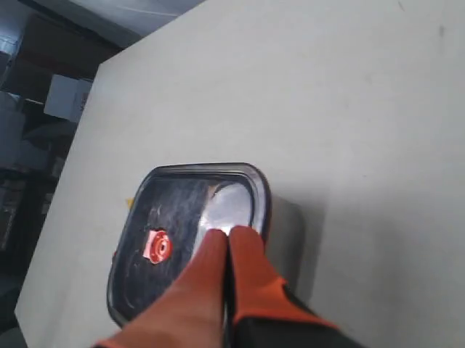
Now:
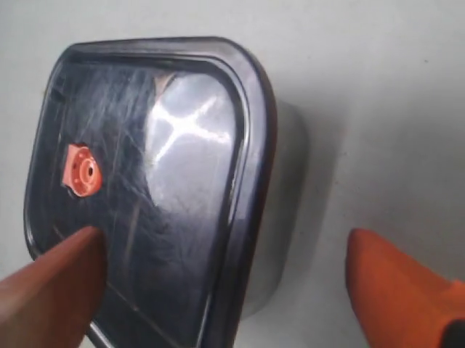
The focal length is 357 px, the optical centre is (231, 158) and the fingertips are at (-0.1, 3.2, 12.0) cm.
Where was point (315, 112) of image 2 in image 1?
[308, 208]
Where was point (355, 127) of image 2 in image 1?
[329, 215]
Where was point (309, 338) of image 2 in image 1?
out of view
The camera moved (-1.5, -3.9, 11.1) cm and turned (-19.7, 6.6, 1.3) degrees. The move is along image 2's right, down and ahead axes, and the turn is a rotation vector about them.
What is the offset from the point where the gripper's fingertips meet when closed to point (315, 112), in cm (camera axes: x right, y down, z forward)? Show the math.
Match in image 1: (308, 208)
Lens distortion: small
With the camera's turn undone = (308, 208) rotated by (19.7, -6.6, -1.3) degrees = (266, 83)
Shift in x = 266 - 315 = -49 px
Pixels from centre = 266 - 231 = 35 px
Depth = (focal length * move right - pixels from centre * move ahead) / shift = (357 * (-1.5) - 35 * 11.1) / (-49) = (-535.5 - 388.5) / (-49) = -924 / (-49) = 18.9 cm
Right of the camera = (x - centre x) * depth / focal length = (315 - 231) * 18.9 / 357 = 4.4 cm
Down from the camera = (y - centre y) * depth / focal length = (112 - 158) * 18.9 / 357 = -2.4 cm
From the fingertips = (right, down, depth) - fingertips = (4.4, -2.4, 18.9) - (-0.1, 3.2, 12.0) = (4.5, -5.6, 6.9) cm
Is that point where the fingertips would close? no
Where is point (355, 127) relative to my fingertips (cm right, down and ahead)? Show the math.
Match in image 1: (329, 215)
Lens distortion: small
With the camera's turn undone = (329, 215) rotated by (19.7, -6.6, -1.3) degrees = (286, 89)
Shift in x = 286 - 355 = -69 px
Pixels from centre = 286 - 231 = 55 px
Depth = (focal length * move right - pixels from centre * move ahead) / shift = (357 * (-1.5) - 55 * 11.1) / (-69) = (-535.5 - 610.5) / (-69) = -1146 / (-69) = 16.6 cm
Right of the camera = (x - centre x) * depth / focal length = (355 - 231) * 16.6 / 357 = 5.8 cm
Down from the camera = (y - centre y) * depth / focal length = (127 - 158) * 16.6 / 357 = -1.4 cm
From the fingertips = (right, down, depth) - fingertips = (5.8, -1.4, 16.6) - (-0.1, 3.2, 12.0) = (5.9, -4.6, 4.6) cm
Is that point where the fingertips would close? no
